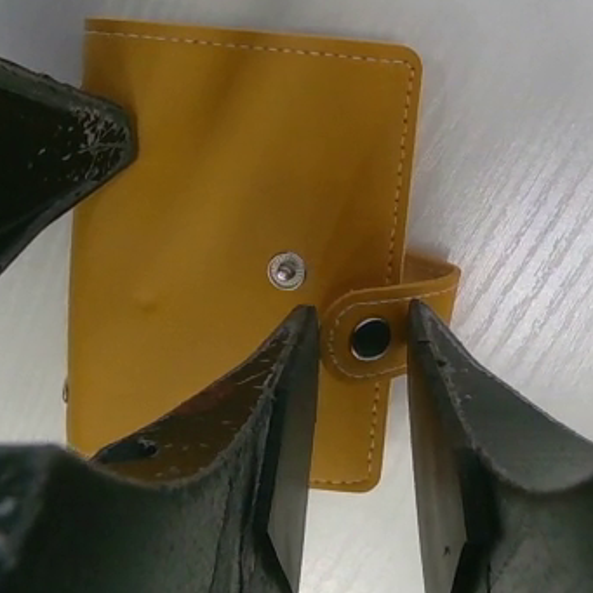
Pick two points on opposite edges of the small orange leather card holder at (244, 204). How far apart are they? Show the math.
Real span ≈ 9.2 cm
Opposite edges: (71, 244), (459, 271)
Apparent span = sqrt((459 - 71)^2 + (271 - 244)^2) = 389 px
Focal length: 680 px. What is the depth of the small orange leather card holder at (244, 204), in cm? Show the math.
Depth = focal length * real span / apparent span = 680 * 9.2 / 389 = 16.1 cm
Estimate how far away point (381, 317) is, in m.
0.15
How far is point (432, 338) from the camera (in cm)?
12.0
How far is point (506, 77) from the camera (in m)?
0.16
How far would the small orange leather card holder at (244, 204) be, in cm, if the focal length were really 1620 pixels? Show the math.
Depth = focal length * real span / apparent span = 1620 * 9.2 / 389 = 38.3 cm
